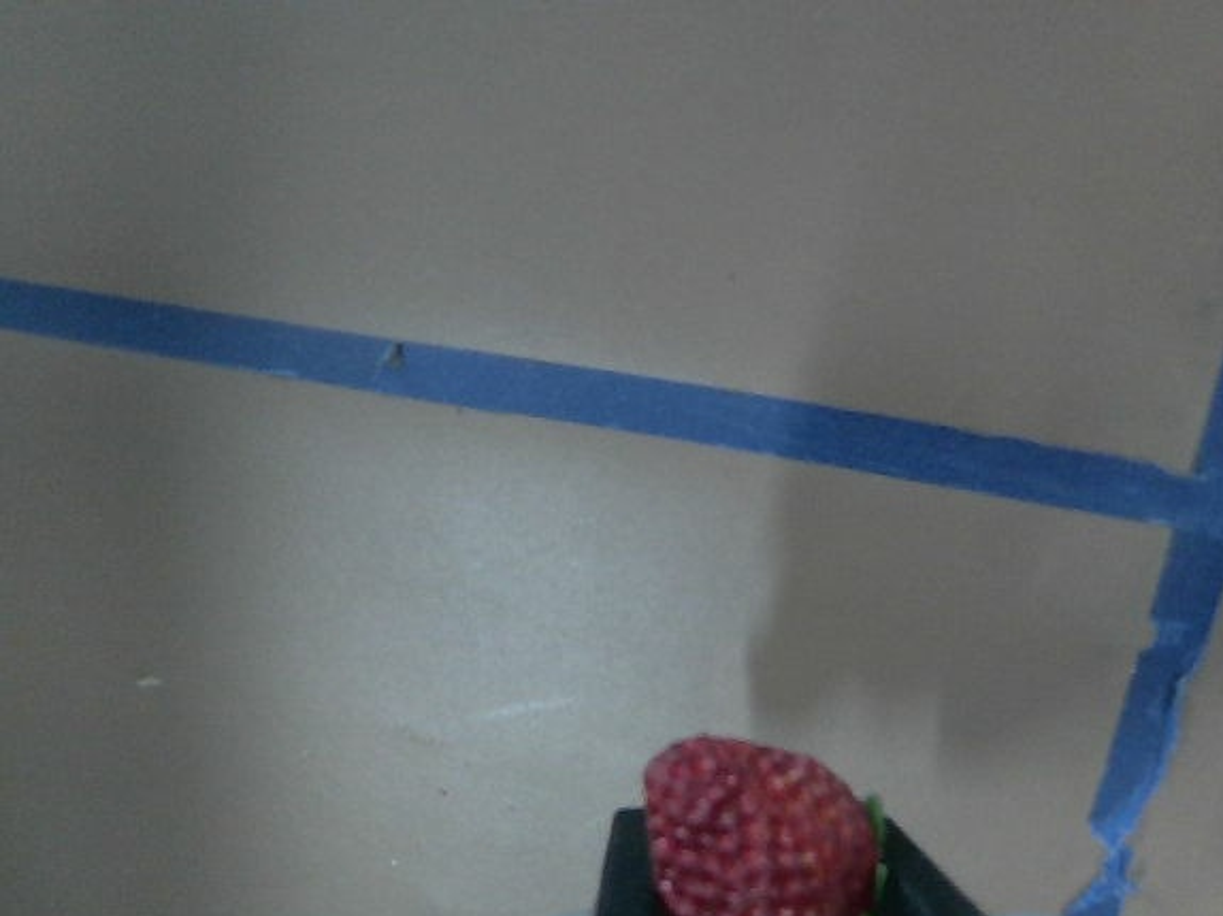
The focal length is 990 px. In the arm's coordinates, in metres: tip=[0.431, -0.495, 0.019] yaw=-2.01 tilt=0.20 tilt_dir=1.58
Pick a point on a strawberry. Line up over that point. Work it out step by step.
Strawberry: pixel (763, 853)
Where the gripper would land: (760, 870)
Gap right in the image ≈ 0.005 m
Gap up in the image ≈ 0.020 m
Image right, in the arm's axes = (cos(yaw), sin(yaw)) = (cos(-2.01), sin(-2.01)) = (-0.425, -0.905)
Image up, in the arm's axes = (-sin(yaw), cos(yaw)) = (0.905, -0.425)
Move = gap right * image right + gap up * image up = 0.005 * (-0.425, -0.905) + 0.020 * (0.905, -0.425) = (0.016, -0.013) m
Target = tip + move = (0.431, -0.495) + (0.016, -0.013) = (0.447, -0.508) m
Length of the move = sqrt(0.016^2 + (-0.013)^2) = 0.021 m
Lined up before moving (within 0.02 m)? 0.021 >= 0.02, so no
